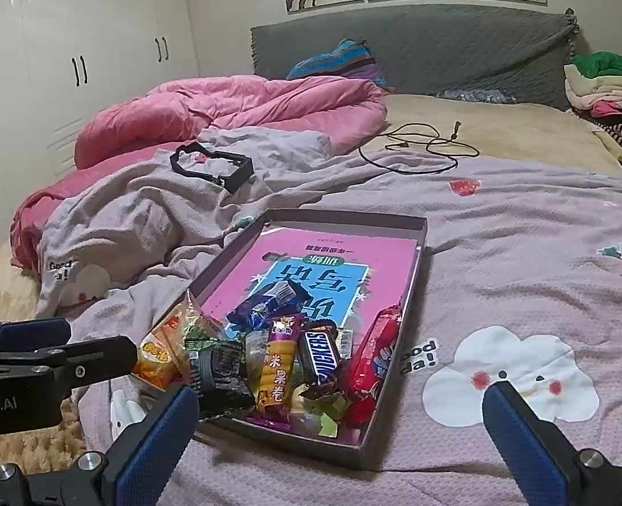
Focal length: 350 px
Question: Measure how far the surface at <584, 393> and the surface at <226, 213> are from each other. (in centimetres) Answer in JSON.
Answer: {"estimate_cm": 51.4}

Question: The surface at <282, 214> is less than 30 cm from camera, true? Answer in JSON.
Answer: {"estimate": false}

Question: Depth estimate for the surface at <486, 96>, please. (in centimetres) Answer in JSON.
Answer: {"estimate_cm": 159.7}

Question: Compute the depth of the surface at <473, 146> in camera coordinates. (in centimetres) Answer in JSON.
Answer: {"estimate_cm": 82.4}

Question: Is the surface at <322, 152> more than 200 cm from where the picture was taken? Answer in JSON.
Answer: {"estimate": false}

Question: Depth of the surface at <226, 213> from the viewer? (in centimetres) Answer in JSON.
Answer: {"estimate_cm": 53.4}

